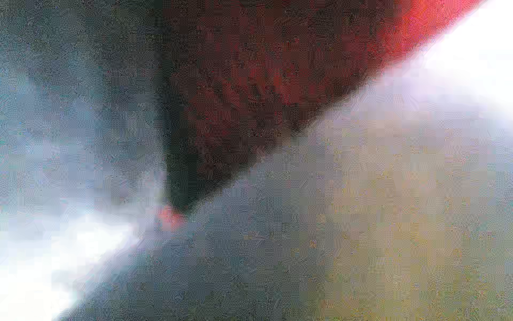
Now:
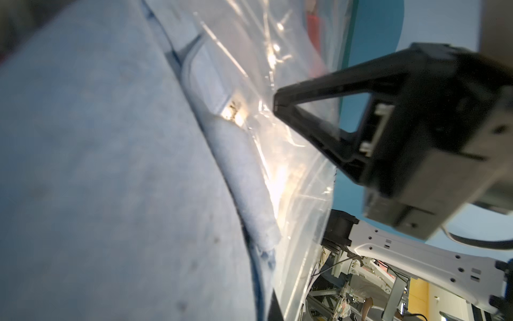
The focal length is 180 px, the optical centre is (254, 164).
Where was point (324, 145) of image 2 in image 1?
moved
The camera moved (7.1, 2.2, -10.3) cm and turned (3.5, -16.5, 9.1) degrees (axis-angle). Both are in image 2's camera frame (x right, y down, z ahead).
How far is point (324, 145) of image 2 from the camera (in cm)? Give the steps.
Same point in image 1: it moved, so can't triangulate
Depth by eye ~ 11.8 cm
